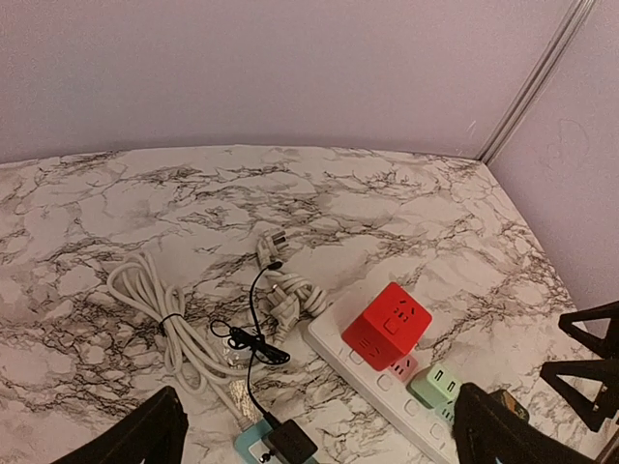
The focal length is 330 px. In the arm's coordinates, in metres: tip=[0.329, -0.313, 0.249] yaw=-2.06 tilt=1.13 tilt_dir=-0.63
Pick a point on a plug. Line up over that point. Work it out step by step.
Plug: at (288, 444)
Spot straight below the gripper: (255, 440)
Error right in the picture ≈ 0.022 m
Error up in the picture ≈ -0.004 m
Picture right, in the arm's axes = (cos(yaw), sin(yaw)) = (cos(-2.06), sin(-2.06)) = (-0.470, -0.883)
Picture up, in the arm's axes = (-sin(yaw), cos(yaw)) = (0.883, -0.470)
Move = error right × picture right + error up × picture up = 0.022 × (-0.470, -0.883) + (-0.004) × (0.883, -0.470) = (-0.014, -0.018) m
Goal = tip + move = (0.329, -0.313) + (-0.014, -0.018) = (0.315, -0.331) m
Distance to move = √((-0.014)² + (-0.018)²) = 0.023 m
Already lined up (within 0.02 m)? 0.023 ≥ 0.02, so no
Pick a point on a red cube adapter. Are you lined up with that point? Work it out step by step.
Red cube adapter: at (385, 333)
Spot straight below the gripper: (255, 440)
Error right in the picture ≈ 0.106 m
Error up in the picture ≈ 0.095 m
Picture right, in the arm's axes = (cos(yaw), sin(yaw)) = (cos(-2.06), sin(-2.06)) = (-0.470, -0.883)
Picture up, in the arm's axes = (-sin(yaw), cos(yaw)) = (0.883, -0.470)
Move = error right × picture right + error up × picture up = 0.106 × (-0.470, -0.883) + 0.095 × (0.883, -0.470) = (0.034, -0.138) m
Goal = tip + move = (0.329, -0.313) + (0.034, -0.138) = (0.363, -0.451) m
Distance to move = √(0.034² + (-0.138)²) = 0.142 m
Lined up (within 0.02 m)? 0.142 ≥ 0.02, so no
